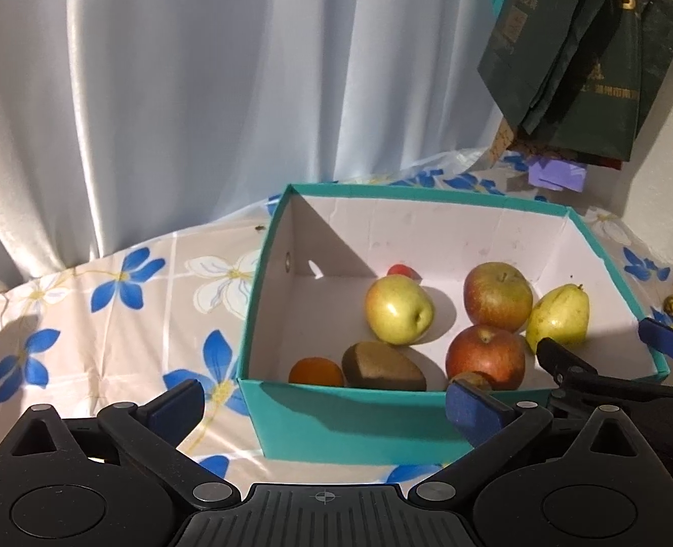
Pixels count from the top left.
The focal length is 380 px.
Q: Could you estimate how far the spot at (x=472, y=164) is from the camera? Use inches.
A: about 24.0 inches
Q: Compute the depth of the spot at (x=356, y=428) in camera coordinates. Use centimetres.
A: about 20.4 centimetres
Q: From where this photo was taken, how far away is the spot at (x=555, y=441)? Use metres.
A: about 0.079 metres
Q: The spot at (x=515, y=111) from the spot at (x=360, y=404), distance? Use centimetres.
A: about 38.7 centimetres
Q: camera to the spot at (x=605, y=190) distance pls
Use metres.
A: about 0.541 metres
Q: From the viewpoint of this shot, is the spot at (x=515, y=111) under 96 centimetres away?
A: yep
